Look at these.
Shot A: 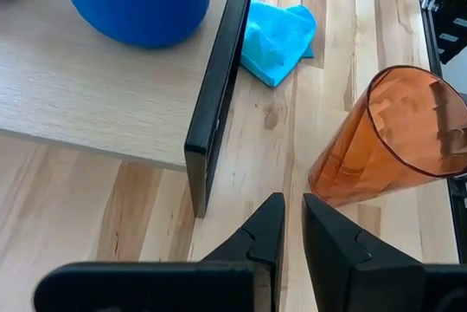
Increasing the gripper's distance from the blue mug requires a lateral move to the right.
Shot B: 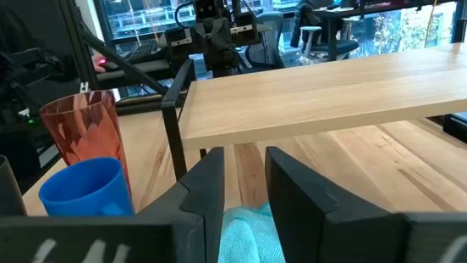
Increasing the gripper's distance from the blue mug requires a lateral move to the right.
